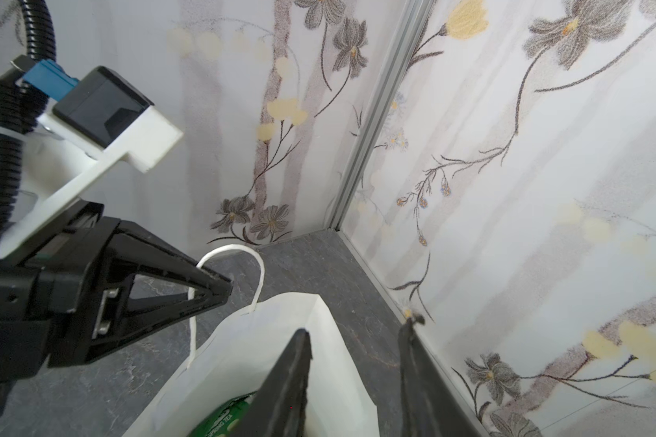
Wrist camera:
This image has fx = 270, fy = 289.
[request] How far ahead along the tool axis is the bag located at (236,357) from the TCP?
[reply] 9.6 cm
[request] Estimate the left/right move needed to align the gripper with the green snack pouch located at (226,414).
[reply] 2.8 cm left
[request] Relative to my gripper, is the bag located at (236,357) on the left or the right?
[reply] left
